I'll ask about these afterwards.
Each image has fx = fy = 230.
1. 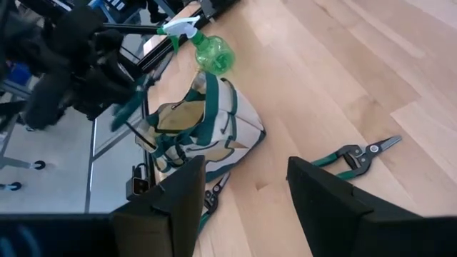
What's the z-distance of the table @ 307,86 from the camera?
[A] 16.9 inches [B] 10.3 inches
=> A
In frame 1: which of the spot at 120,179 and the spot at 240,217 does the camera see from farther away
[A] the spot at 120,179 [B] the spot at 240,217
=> A
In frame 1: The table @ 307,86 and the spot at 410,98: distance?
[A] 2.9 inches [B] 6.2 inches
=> B
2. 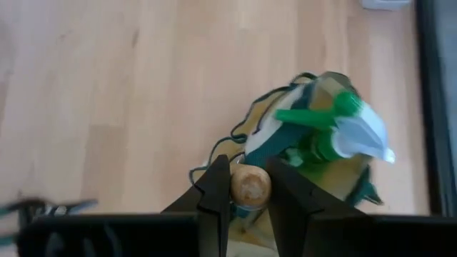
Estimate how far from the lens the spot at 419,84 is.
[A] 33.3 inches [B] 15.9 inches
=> B
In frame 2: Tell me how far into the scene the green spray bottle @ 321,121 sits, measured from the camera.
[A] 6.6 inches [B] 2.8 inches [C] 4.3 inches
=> A
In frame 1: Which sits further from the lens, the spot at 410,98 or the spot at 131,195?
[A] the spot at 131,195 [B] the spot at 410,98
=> A
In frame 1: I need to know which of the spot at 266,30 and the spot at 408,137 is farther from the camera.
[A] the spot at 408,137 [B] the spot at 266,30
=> B
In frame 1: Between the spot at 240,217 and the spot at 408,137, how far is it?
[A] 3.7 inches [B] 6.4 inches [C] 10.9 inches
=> C
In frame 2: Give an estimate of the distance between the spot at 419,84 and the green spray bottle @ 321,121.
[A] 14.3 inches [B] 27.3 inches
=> A
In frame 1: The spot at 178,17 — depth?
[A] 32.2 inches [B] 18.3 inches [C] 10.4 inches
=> A
